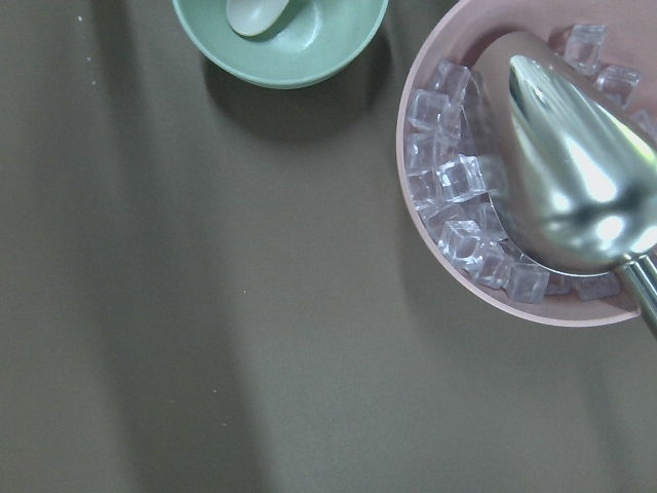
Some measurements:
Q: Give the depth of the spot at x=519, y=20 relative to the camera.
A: 29.3 cm
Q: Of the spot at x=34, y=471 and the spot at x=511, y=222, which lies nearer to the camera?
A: The spot at x=511, y=222
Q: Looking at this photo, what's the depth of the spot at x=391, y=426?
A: 34.8 cm
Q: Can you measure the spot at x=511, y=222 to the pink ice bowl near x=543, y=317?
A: 5.8 cm
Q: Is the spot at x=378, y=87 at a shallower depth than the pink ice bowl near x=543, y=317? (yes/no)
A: No
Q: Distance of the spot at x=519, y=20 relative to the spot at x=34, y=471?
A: 44.9 cm
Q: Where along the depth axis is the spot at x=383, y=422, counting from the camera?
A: 34.8 cm
